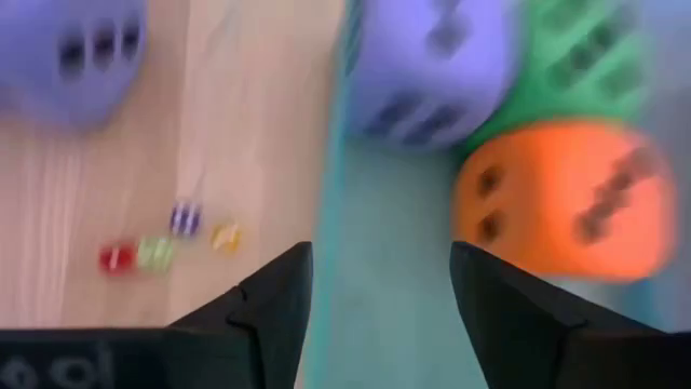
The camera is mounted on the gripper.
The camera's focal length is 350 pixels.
In this photo, which way must the orange die at (x=565, y=195) travel vertically to reach the purple die at (x=433, y=50): up or down?
A: up
B: down
A
Toward the orange die at (x=565, y=195): must the purple die at (x=433, y=50) shift left or right in the frame?
A: right
B: left
A
In the frame, is the orange die at (x=565, y=195) to the right or to the left of the green die at (x=157, y=247)?
A: left
B: right
B
Does the purple die at (x=433, y=50) need to move down or up in the image so that it reaches the green die at (x=157, y=247)?
A: up
B: down
B
